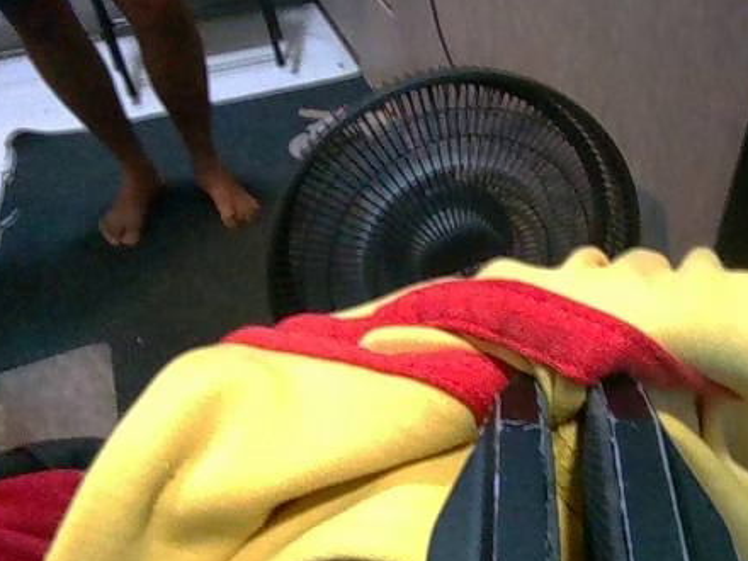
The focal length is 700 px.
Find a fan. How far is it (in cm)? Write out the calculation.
Location: (463, 167)
Endpoints: (279, 211), (614, 144)
Span in the image = √((614 − 279)² + (211 − 144)²) = 342 px
True span ≈ 28.8 cm
Depth = focal length × true span ÷ span in the image = 700 × 28.8 ÷ 342 = 58.9 cm
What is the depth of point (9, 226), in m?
1.28
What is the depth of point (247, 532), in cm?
10.7
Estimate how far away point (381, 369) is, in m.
0.11
